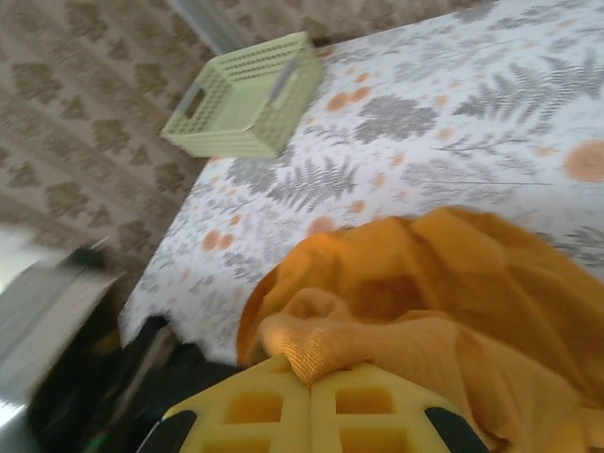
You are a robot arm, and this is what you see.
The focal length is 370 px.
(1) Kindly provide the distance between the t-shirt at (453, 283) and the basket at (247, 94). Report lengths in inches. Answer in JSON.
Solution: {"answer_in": 24.6}
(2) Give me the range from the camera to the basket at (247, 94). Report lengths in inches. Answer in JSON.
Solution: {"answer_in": 30.7}
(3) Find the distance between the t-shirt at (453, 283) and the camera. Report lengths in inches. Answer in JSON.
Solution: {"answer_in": 12.0}
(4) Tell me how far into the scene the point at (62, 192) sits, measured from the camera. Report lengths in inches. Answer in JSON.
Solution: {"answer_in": 25.0}
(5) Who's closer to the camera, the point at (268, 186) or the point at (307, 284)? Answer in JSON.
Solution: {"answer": "point at (307, 284)"}
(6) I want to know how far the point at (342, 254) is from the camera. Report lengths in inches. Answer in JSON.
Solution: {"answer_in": 15.9}
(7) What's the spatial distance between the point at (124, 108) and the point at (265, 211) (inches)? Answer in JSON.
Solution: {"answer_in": 14.7}
